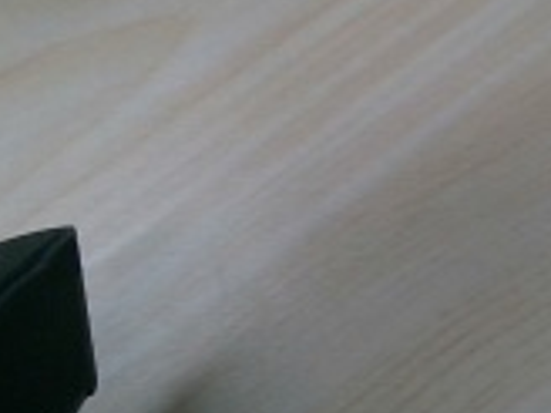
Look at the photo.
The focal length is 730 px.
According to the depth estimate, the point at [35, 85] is 14.0 cm from the camera.
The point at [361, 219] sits 11.9 cm from the camera.
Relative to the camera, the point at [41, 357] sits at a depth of 8.0 cm.
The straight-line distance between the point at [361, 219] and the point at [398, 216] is 0.6 cm.
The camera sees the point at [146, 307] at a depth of 11.8 cm.
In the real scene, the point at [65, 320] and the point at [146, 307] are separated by 3.4 cm, point to point.
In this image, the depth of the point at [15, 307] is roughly 7.6 cm.
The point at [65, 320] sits 8.4 cm from the camera.
